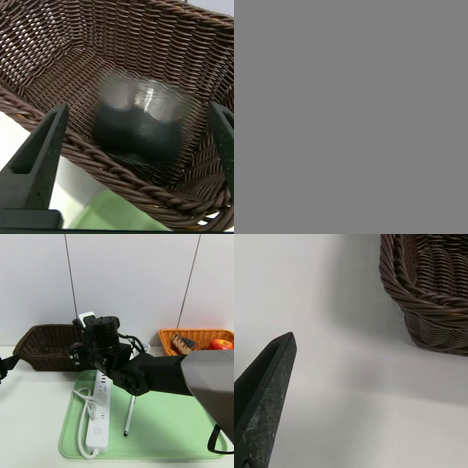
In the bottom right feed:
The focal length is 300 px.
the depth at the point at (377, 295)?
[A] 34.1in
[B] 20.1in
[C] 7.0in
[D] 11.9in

[D] 11.9in

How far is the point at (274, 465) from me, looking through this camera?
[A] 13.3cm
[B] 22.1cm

[B] 22.1cm

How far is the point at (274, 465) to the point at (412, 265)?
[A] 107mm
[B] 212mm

[B] 212mm

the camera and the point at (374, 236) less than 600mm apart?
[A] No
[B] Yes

[B] Yes

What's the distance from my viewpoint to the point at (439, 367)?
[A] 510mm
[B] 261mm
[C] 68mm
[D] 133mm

[B] 261mm

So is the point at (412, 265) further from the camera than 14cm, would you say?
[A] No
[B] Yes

[B] Yes

